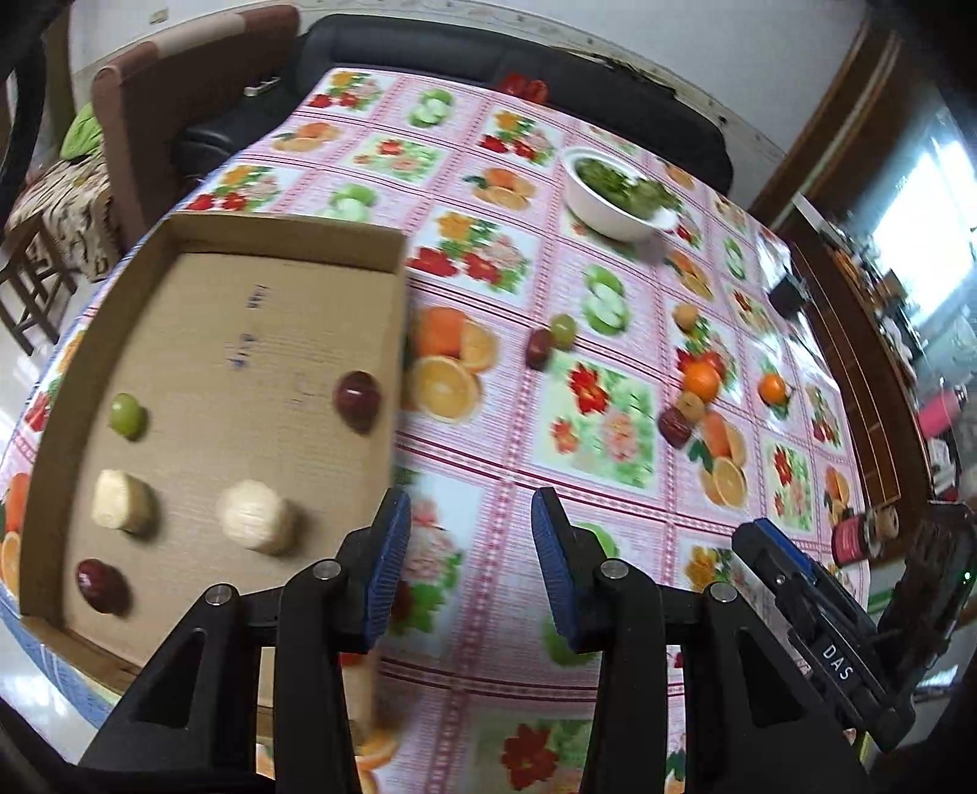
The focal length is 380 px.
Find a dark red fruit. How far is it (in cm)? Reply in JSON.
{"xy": [358, 393], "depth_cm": 18.8}
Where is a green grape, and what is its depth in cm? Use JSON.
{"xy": [561, 326], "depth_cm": 26.4}
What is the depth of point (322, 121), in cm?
35.6
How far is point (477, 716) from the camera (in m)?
0.14
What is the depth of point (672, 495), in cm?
23.6
